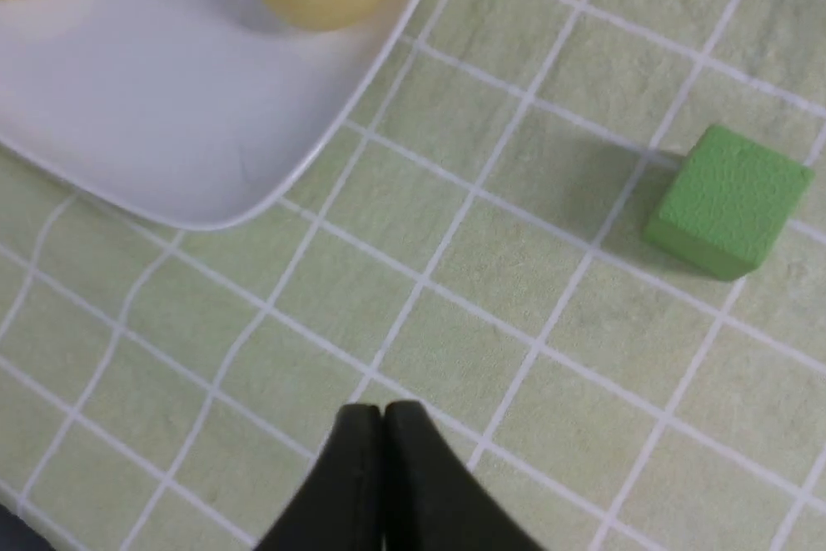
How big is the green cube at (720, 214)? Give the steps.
Physical span ≈ 4.4 cm
Edge pixels: (691, 263), (762, 146)
Apparent span = sqrt((762 - 691)^2 + (263 - 146)^2) = 137 px
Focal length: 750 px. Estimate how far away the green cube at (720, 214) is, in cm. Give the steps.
Distance = focal length * physical span / apparent span = 750 * 4.4 / 137 = 24.1 cm
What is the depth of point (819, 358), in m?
0.255
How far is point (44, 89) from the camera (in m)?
0.333
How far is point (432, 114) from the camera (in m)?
0.296
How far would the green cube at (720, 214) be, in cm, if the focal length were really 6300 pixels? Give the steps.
Distance = focal length * physical span / apparent span = 6300 * 4.4 / 137 = 202.3 cm
